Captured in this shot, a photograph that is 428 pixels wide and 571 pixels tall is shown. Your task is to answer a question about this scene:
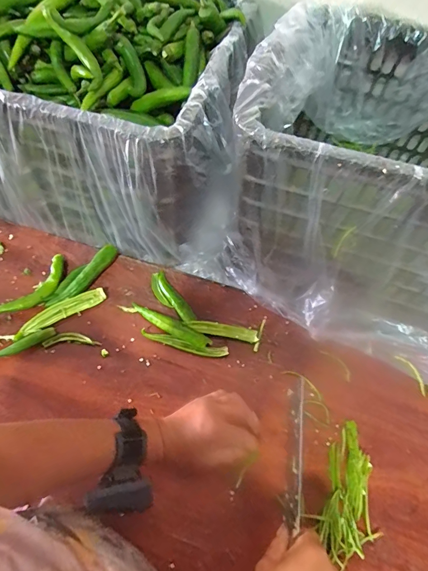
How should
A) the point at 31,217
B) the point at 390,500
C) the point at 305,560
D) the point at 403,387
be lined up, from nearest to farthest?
1. the point at 305,560
2. the point at 390,500
3. the point at 403,387
4. the point at 31,217

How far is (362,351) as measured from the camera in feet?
1.764

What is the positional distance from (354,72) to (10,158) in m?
0.534

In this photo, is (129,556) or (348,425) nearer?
(129,556)

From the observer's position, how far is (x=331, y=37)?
53.7 cm

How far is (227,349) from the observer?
21.00 inches

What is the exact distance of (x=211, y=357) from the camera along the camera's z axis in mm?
533

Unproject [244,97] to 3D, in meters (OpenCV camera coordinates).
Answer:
(0.034, -0.206, 0.398)

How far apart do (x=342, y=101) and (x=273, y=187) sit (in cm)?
32.6

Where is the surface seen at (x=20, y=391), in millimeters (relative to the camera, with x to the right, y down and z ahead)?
(-261, 142, 488)

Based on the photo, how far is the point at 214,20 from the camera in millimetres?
511

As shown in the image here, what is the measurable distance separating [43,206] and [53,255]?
0.079m

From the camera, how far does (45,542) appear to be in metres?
0.231

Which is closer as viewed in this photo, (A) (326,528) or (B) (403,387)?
(A) (326,528)

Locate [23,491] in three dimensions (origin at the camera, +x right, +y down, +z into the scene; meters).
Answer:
(-0.172, 0.186, 0.328)

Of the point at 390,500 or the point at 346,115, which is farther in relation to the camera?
the point at 346,115

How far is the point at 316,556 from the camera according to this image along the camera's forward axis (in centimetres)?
32.2

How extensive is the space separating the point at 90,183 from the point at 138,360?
0.255m

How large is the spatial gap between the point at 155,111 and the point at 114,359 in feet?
1.196

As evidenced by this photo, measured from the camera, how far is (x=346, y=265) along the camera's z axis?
1.612 feet

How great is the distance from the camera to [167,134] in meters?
0.387

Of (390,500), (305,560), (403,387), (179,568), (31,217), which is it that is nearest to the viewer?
(305,560)

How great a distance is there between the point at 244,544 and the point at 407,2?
75.2 cm
